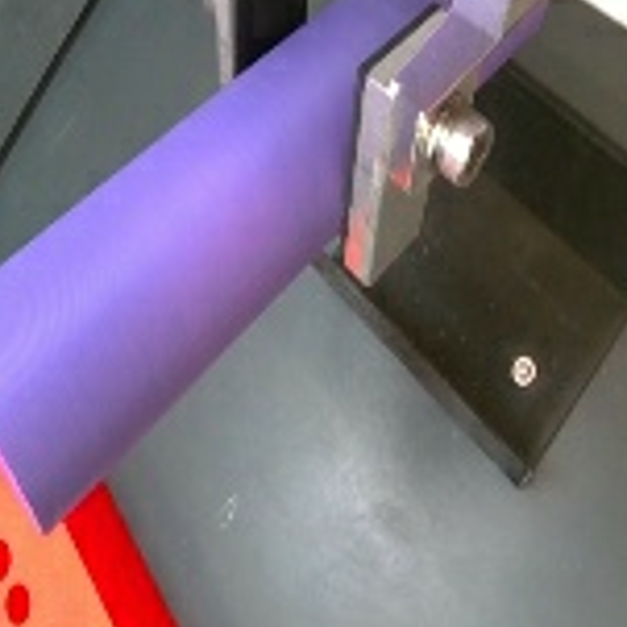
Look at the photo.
1. Quick one: depth of the surface at (134, 504)? Give it in centimeters.
34.9
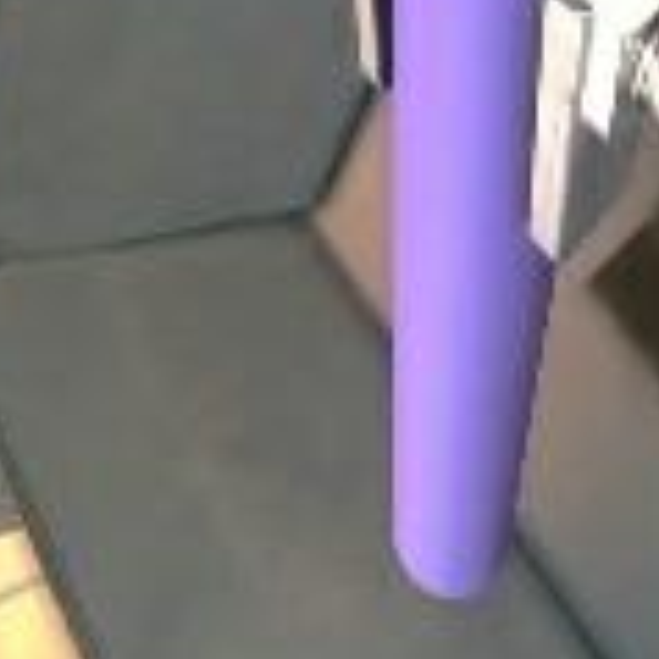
2. Quick one: depth of the surface at (240, 290)? Give it in centimeters.
54.4
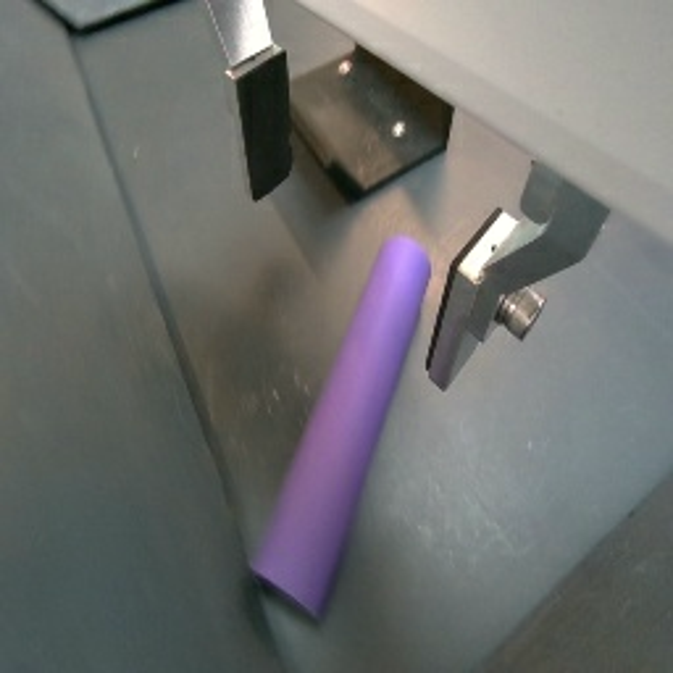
3. Quick one: depth of the surface at (461, 264)? Give it in centimeters.
10.8
